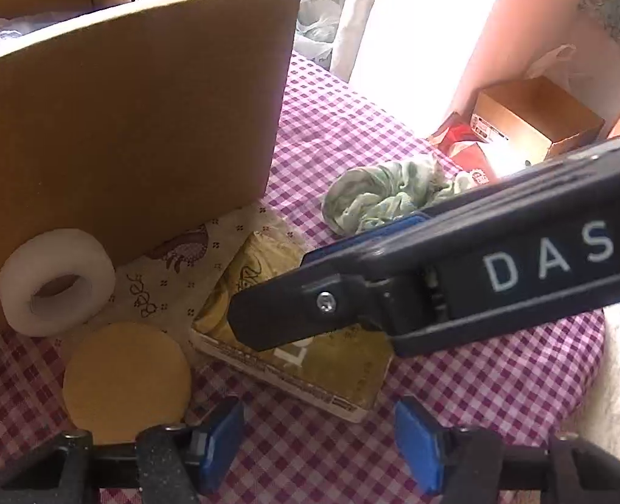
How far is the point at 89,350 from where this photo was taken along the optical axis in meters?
0.165

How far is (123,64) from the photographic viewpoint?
12.5 cm

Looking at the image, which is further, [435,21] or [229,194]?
[435,21]

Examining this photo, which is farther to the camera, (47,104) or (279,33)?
(279,33)

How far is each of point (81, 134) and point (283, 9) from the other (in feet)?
0.275

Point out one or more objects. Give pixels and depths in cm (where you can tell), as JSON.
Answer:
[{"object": "pack", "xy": [347, 372], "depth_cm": 15.6}, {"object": "white foam ring", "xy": [56, 290]}, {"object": "patterned cloth", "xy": [189, 263], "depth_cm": 20.6}]

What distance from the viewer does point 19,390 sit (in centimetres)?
15.1

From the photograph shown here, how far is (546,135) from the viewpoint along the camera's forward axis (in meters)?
0.913

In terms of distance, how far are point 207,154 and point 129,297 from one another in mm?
71

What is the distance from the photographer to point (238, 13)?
14.0 cm

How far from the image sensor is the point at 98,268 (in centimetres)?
16.4

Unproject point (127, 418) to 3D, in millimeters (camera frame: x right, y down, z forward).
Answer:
(-70, 62, 153)

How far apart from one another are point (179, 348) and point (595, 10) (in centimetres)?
135.3

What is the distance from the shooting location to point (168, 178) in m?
0.176

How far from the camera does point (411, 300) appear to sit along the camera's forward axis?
9.0cm

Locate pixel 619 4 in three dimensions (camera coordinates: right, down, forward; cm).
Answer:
(82.7, -70.3, 88.3)

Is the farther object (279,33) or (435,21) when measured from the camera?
(435,21)

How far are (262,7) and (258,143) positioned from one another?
0.068m
